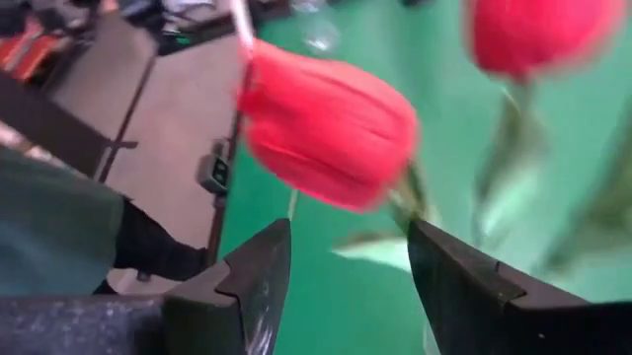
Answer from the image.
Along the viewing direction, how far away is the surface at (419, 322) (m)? 0.327
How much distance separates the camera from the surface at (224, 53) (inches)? 95.5
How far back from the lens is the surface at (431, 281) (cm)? 8.6
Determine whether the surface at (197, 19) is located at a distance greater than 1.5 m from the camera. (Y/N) N
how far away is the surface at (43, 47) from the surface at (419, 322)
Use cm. 415.8
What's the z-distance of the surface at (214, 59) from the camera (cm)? 242.8
